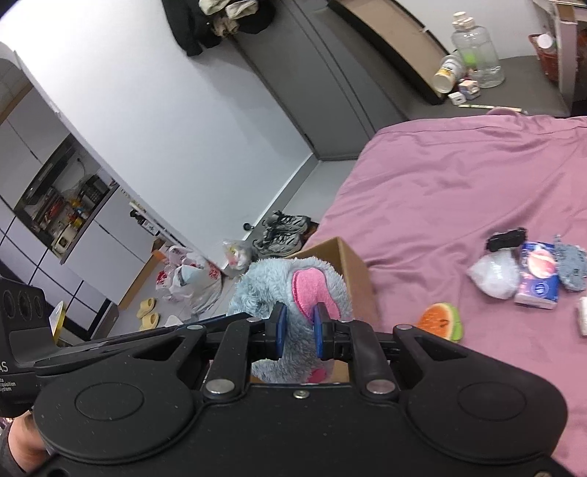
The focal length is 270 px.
Measured in 3D, the distance from the spot at pixel (223, 290) to the spot at pixel (451, 237) is four feet.
Measured in 3D, the distance from the spot at pixel (263, 235) to the spot at pixel (86, 203) is seven feet.
Measured in 3D, the distance from the spot at pixel (473, 252) to the spot at pixel (191, 216) is four feet.
The spot at pixel (170, 236) has a depth from the camera of five feet.
